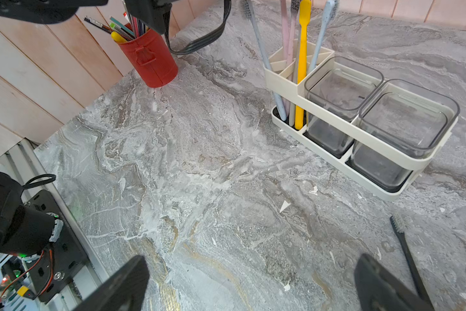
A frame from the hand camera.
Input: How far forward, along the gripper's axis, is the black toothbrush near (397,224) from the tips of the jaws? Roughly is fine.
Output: 14 centimetres.
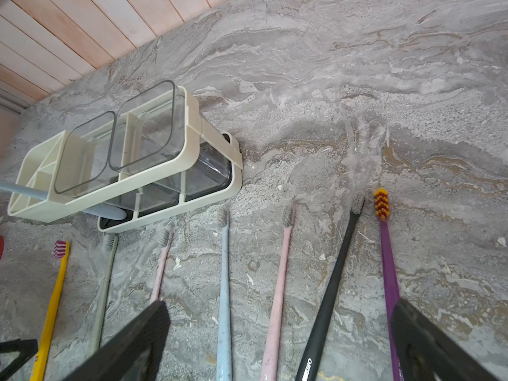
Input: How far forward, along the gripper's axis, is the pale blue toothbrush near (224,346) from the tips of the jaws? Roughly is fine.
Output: 7 centimetres.
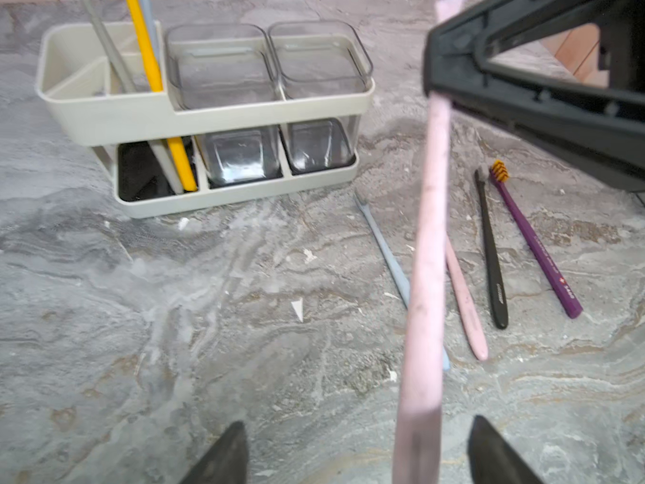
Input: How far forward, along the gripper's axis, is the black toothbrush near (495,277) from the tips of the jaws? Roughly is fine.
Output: 20 centimetres.
